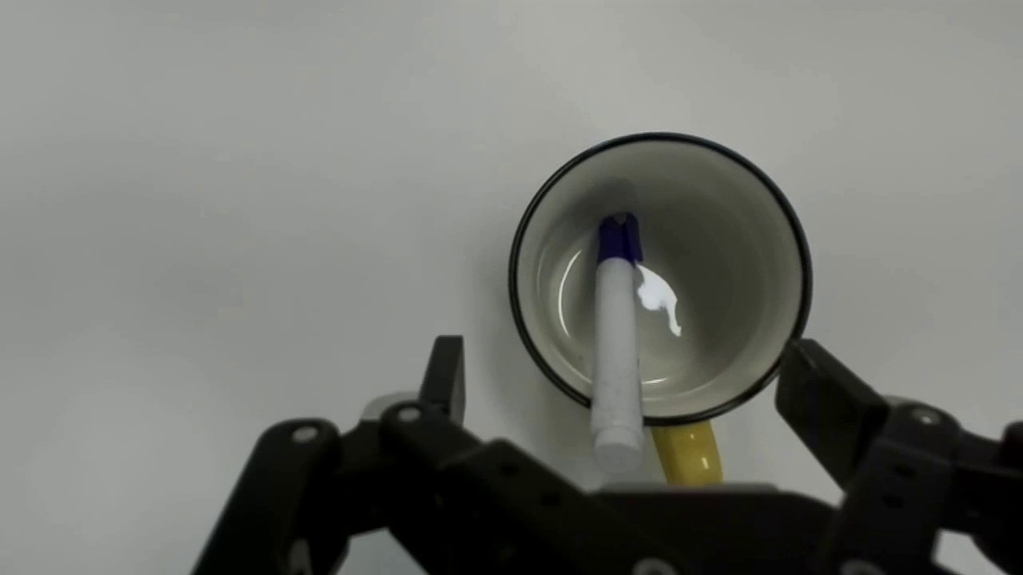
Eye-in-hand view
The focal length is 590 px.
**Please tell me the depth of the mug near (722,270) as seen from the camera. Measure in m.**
0.228 meters

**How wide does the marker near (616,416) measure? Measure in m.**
0.013 meters

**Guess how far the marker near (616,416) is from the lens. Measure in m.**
0.161 meters

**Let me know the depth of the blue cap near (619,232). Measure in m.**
0.237 meters

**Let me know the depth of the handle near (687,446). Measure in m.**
0.187 meters

